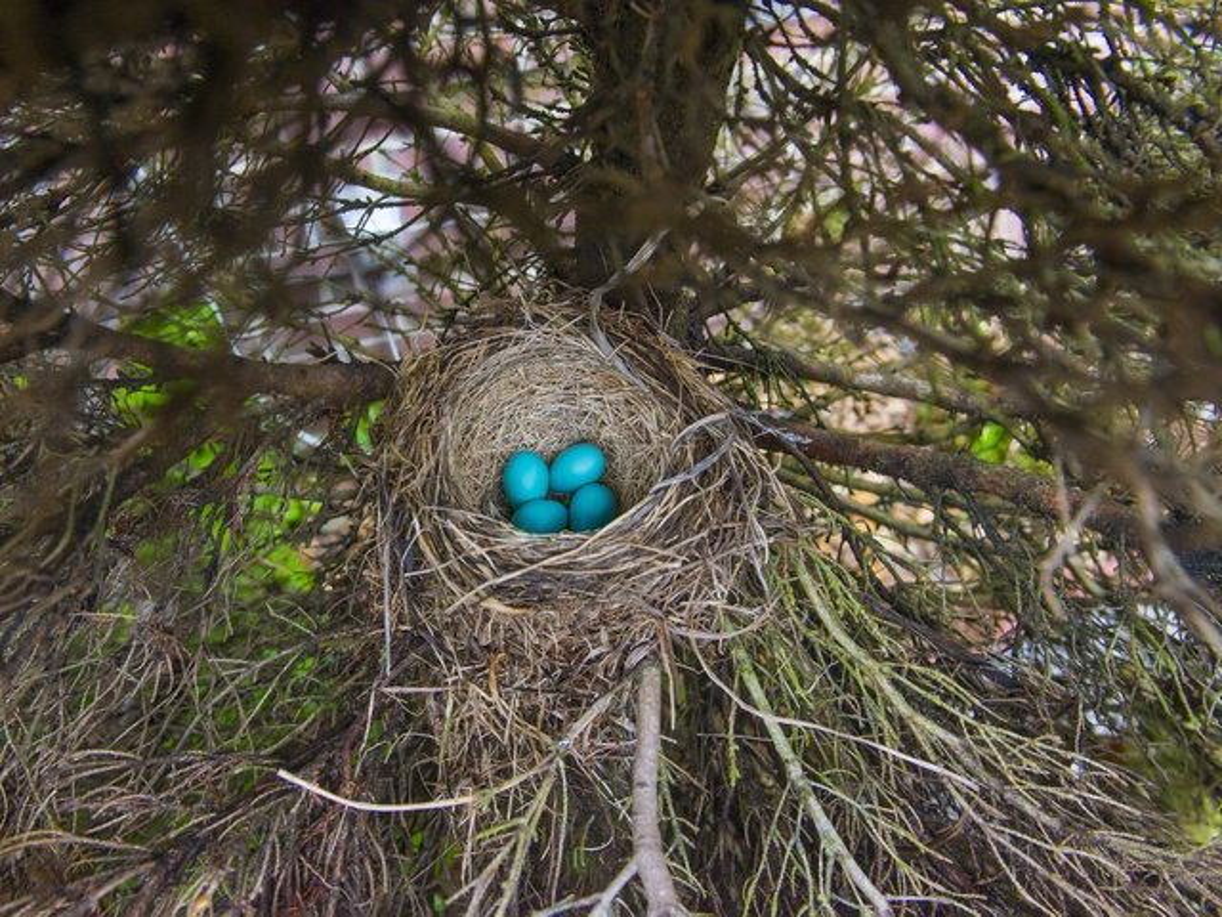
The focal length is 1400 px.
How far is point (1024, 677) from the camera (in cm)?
64.7
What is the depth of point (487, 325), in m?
0.691
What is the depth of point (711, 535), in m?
0.636
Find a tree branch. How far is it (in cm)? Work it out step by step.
Position in the image: (948, 472)
Endpoints: (760, 426), (1138, 522)
Apparent span = √((1138 − 760)² + (522 − 426)²) = 390 px
Real span ≈ 18.0 cm
Depth = focal length × real span ÷ apparent span = 1400 × 18.0 ÷ 390 = 64.6 cm
